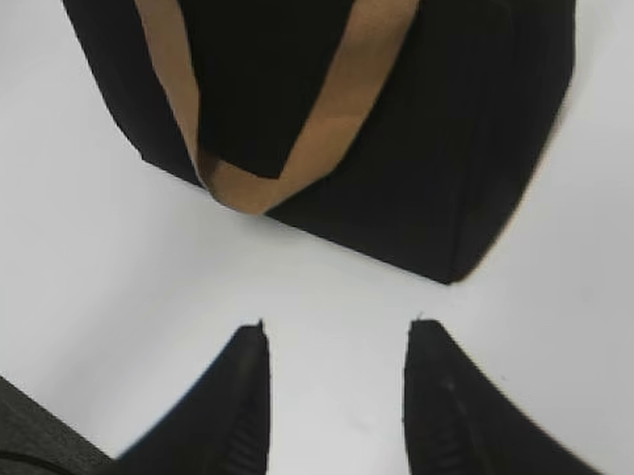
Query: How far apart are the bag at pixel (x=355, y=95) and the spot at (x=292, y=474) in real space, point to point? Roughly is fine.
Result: Straight line: 0.21 metres.
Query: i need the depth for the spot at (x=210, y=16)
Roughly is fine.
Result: Maybe 0.31 metres.
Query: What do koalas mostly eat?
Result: Koalas mostly eat eucalyptus leaves.
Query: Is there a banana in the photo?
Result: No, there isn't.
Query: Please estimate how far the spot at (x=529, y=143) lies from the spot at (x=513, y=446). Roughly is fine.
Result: Straight line: 0.30 metres.
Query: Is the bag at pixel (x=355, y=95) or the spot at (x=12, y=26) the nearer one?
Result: The bag at pixel (x=355, y=95), I think.
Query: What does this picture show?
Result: It shows a robot gripper's view of what looks like a black bag with a tan strap on a white surface.
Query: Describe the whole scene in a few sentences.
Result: A black item with a tan strap, which looks like a bag, lies on a plain white surface at the top of the view. Two dark gripper fingers reach in from the bottom edge. A dark area shows in the lower left corner, past the edge of the white surface.
